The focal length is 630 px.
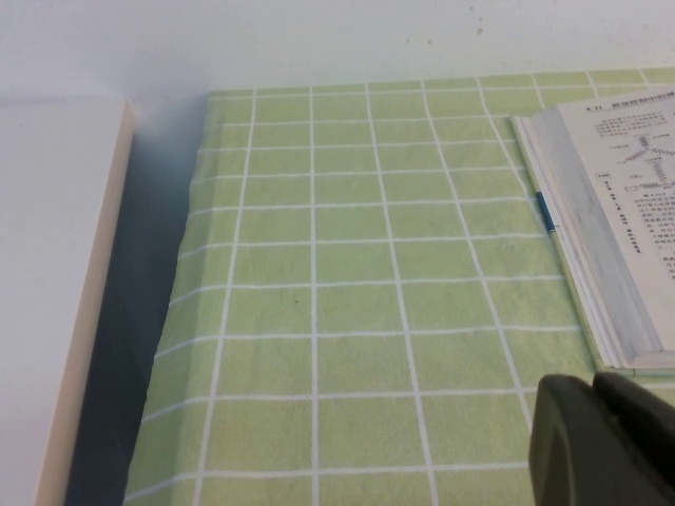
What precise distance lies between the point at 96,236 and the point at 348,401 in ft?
0.74

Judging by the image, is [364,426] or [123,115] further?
[123,115]

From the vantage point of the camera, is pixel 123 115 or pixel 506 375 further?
pixel 123 115

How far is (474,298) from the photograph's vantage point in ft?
1.20

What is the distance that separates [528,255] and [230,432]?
0.690ft

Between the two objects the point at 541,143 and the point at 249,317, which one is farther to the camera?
the point at 541,143

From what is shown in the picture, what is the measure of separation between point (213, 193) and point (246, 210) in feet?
0.11

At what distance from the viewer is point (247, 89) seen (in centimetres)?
58.8

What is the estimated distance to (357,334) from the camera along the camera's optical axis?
34.8 cm

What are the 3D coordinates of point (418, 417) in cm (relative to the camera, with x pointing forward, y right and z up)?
(30.5, 4.0, -7.5)

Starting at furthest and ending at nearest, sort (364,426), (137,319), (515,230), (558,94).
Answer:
1. (137,319)
2. (558,94)
3. (515,230)
4. (364,426)

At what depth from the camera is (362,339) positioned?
34.5 cm

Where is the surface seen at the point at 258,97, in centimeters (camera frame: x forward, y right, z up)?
(57.5, -6.7, 14.8)

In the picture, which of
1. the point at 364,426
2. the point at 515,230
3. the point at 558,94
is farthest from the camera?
the point at 558,94

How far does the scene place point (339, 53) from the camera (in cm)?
56.9

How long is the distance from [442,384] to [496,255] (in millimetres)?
110

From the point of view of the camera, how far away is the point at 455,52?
1.883 feet

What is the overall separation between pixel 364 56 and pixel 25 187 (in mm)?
302

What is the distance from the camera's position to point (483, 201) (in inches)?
17.36

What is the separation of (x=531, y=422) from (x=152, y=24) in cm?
44.0

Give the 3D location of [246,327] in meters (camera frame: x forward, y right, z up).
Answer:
(0.356, -0.049, -0.037)

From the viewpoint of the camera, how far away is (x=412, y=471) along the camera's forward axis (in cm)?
28.3

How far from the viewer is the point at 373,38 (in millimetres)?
561
